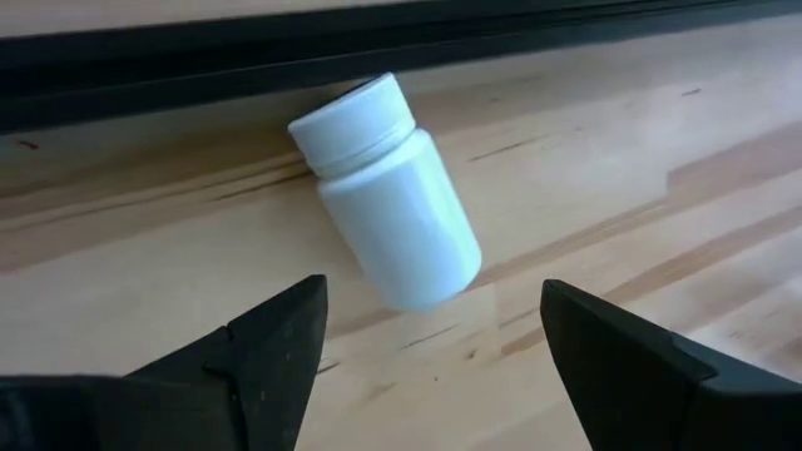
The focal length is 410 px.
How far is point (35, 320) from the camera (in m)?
0.12
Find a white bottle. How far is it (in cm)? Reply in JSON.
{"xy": [391, 201], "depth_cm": 12.0}
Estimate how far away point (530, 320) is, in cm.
20.4
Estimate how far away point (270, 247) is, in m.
0.14
